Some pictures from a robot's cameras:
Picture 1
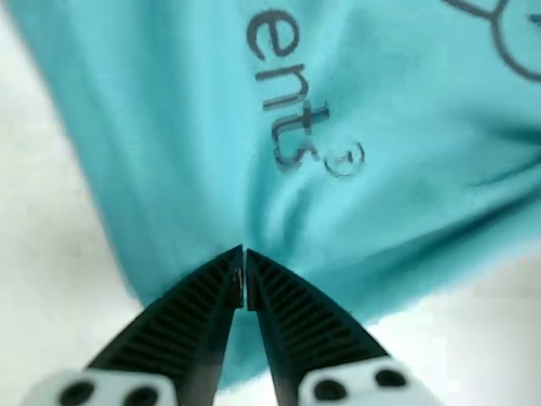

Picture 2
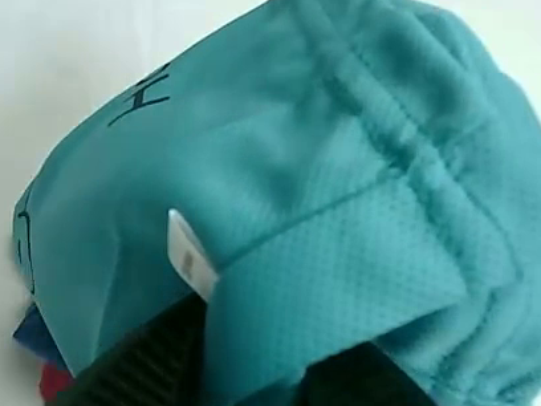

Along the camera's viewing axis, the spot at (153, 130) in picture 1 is 116 millimeters out.
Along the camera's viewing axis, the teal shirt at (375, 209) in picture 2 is 104 millimeters out.
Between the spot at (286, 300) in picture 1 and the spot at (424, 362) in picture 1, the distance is 97 millimeters.
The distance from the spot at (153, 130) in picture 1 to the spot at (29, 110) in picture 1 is 47 millimeters.
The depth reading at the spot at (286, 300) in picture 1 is 104 millimeters.
